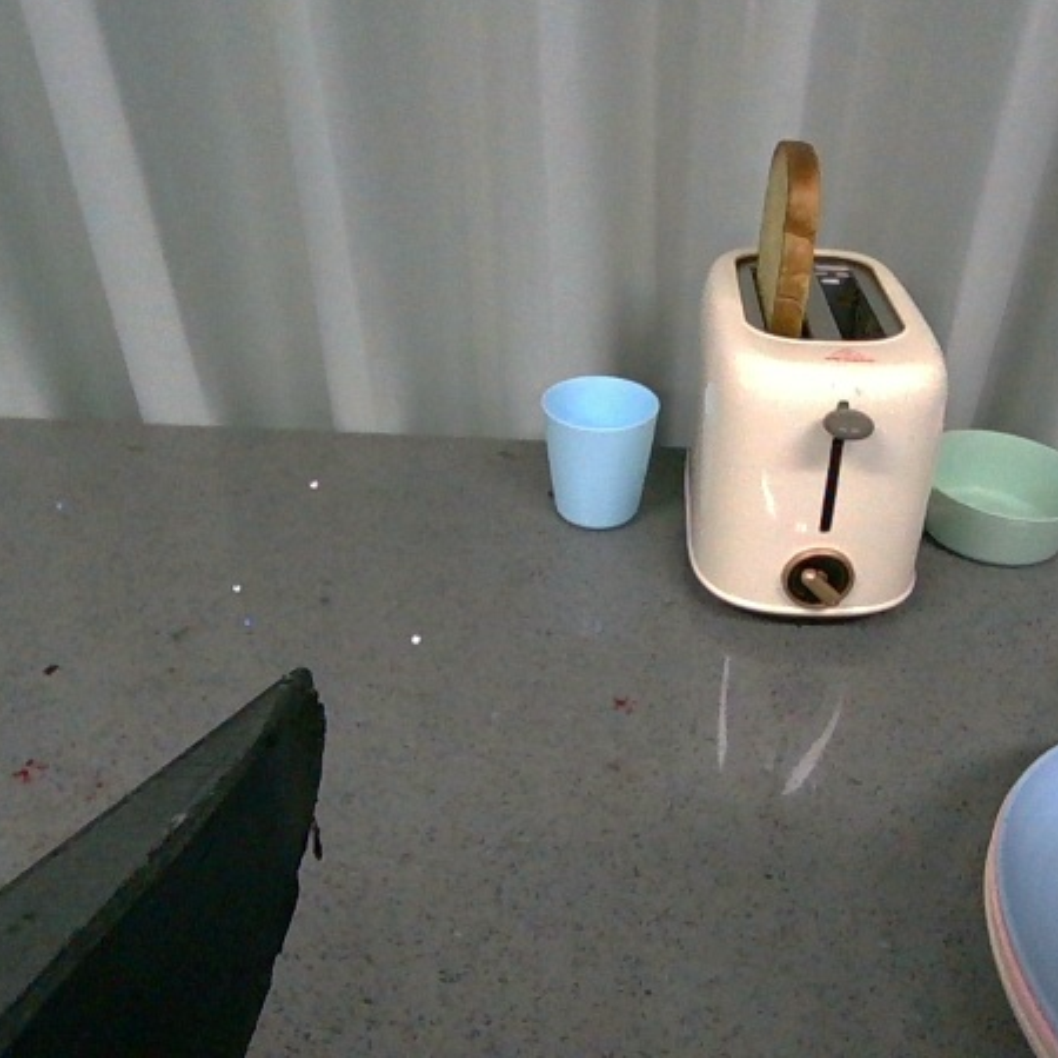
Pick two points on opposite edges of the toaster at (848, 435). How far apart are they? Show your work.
Real size: about 13.2 cm
Edge pixels: (695, 422), (937, 444)
Size in the image = sqrt((937 - 695)^2 + (444 - 422)^2) = 243 px
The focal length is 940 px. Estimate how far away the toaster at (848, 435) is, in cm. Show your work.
Depth = focal length * real size / size in the image = 940 * 13.2 / 243 = 51.1 cm
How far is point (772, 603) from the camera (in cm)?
54.6
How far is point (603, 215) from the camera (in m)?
0.663
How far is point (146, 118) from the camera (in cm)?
62.5
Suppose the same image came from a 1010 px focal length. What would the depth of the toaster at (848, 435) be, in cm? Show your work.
Depth = focal length * real size / size in the image = 1010 * 13.2 / 243 = 54.9 cm
